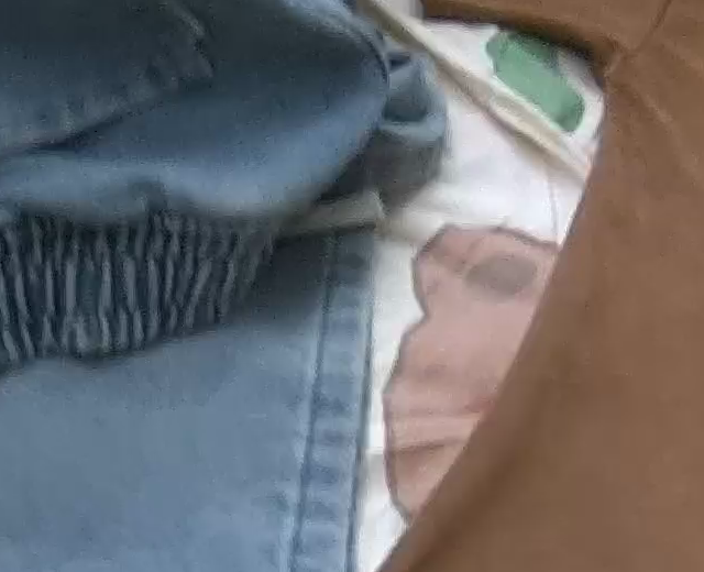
From where this photo was taken, how far away is the point at (393, 437)? No need to be exact. Don't use digits. ten inches
From where this photo was taken, how far away is the point at (391, 262)? No need to be exact. Don't use digits. thirteen inches
From where this photo was taken, how far away is the point at (177, 12)? No need to be exact. Don't use digits. ten inches
